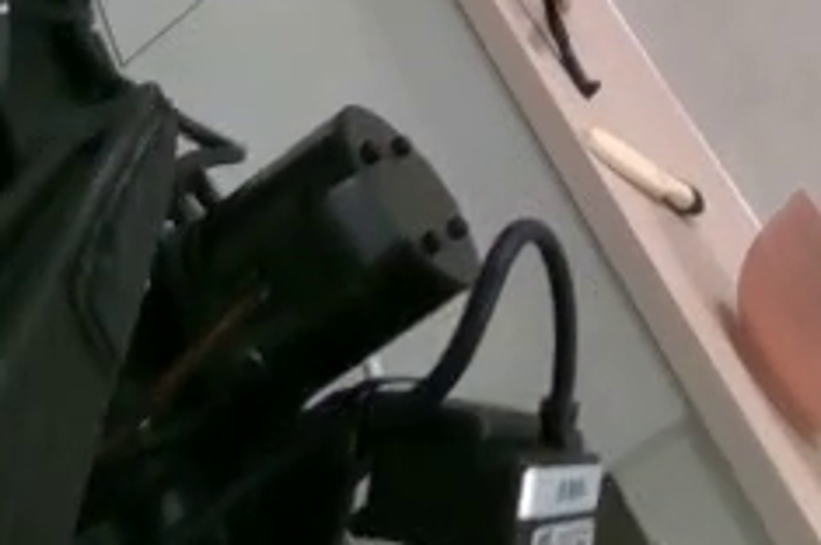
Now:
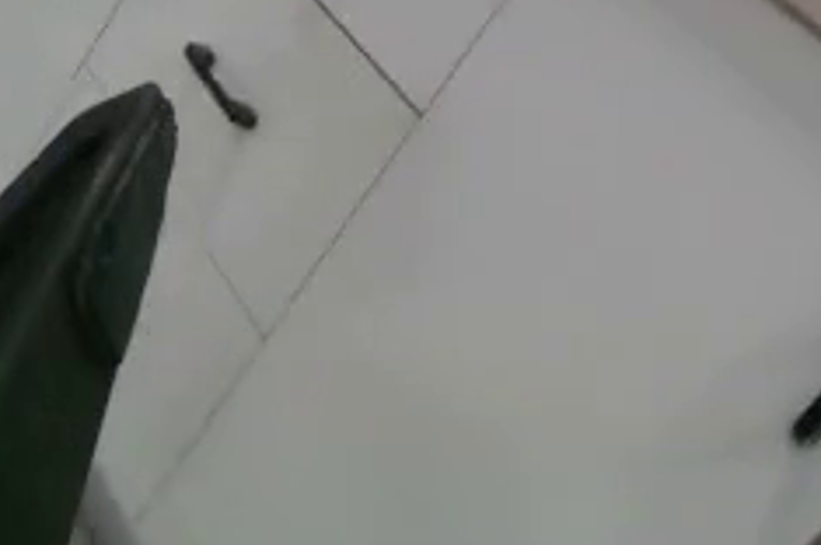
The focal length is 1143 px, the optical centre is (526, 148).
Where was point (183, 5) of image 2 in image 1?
out of view
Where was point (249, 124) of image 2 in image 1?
out of view
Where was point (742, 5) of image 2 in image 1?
[450, 44]
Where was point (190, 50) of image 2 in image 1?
out of view
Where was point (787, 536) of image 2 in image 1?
out of view
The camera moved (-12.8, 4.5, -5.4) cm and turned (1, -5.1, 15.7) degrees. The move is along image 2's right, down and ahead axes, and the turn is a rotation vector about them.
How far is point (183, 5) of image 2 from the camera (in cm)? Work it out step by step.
Same point in image 1: out of view, so can't triangulate
Depth ≈ 104.0 cm
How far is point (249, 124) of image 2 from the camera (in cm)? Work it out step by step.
Same point in image 1: out of view, so can't triangulate
Depth ≈ 95.2 cm
